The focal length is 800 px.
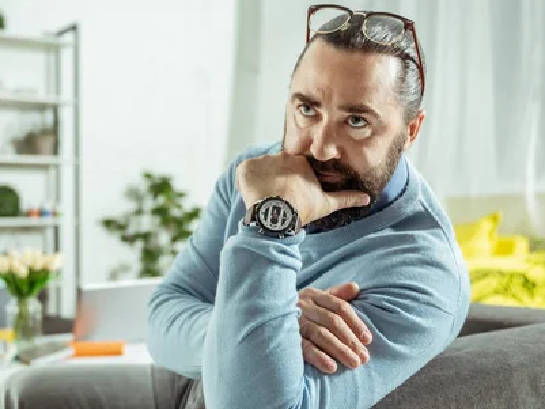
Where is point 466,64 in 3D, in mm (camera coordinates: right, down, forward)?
(764, -552, 3207)

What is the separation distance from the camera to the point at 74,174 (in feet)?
17.4

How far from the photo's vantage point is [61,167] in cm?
521

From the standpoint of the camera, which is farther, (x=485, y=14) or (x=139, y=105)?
(x=139, y=105)

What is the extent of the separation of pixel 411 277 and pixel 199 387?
16.8 inches

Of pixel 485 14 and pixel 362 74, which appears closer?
pixel 362 74

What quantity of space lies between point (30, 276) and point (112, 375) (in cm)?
108

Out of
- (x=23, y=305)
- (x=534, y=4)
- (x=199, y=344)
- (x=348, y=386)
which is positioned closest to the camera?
(x=348, y=386)

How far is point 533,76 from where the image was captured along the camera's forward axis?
295 cm

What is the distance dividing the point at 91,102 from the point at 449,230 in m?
4.63

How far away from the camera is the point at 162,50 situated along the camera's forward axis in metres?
5.80

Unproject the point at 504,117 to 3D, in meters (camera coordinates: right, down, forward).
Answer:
(0.87, -0.33, 3.06)

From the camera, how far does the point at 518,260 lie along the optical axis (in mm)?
2681

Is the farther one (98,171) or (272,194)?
(98,171)

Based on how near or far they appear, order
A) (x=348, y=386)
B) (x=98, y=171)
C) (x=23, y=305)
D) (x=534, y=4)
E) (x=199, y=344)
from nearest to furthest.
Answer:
1. (x=348, y=386)
2. (x=199, y=344)
3. (x=23, y=305)
4. (x=534, y=4)
5. (x=98, y=171)

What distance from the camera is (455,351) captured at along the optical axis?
104 centimetres

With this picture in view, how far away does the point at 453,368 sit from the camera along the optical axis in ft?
3.18

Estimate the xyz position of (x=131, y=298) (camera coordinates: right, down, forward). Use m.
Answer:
(-0.43, 0.28, 2.41)

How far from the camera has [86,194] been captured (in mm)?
5425

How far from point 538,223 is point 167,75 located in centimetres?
348

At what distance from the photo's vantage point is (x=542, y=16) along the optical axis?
2.91 m

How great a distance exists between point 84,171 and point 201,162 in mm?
888

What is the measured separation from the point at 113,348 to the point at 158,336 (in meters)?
1.13
